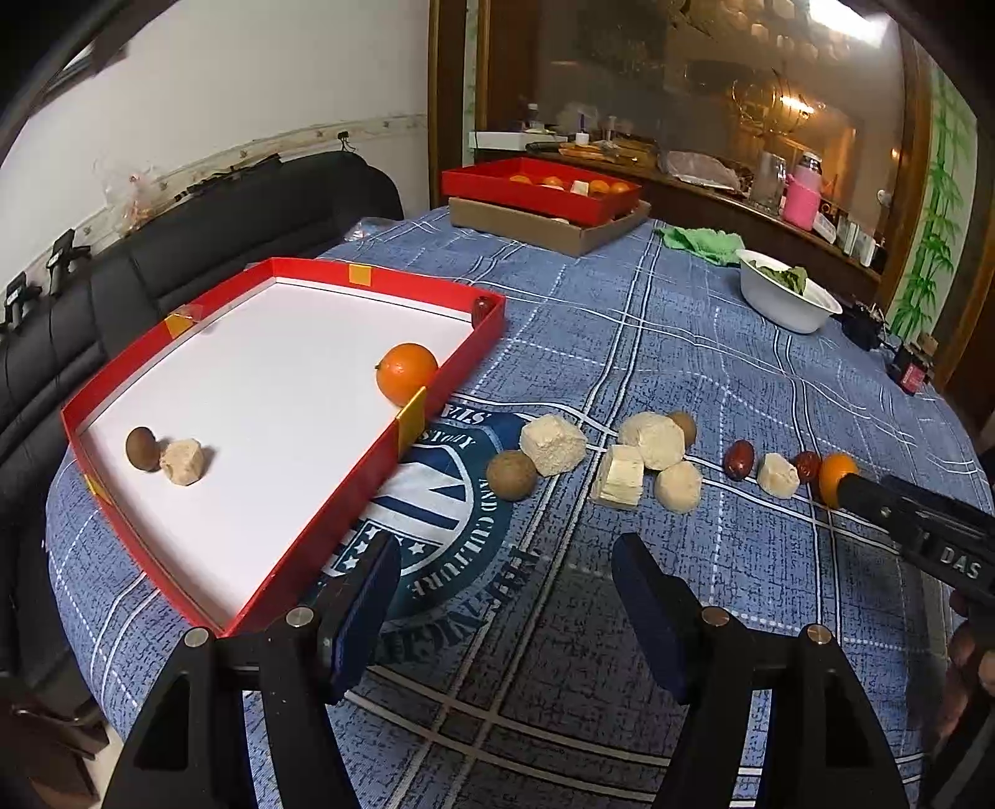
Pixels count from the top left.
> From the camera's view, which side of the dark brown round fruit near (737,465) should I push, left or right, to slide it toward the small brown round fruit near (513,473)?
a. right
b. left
a
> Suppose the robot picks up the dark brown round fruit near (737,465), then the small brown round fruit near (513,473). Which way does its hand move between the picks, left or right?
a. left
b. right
a
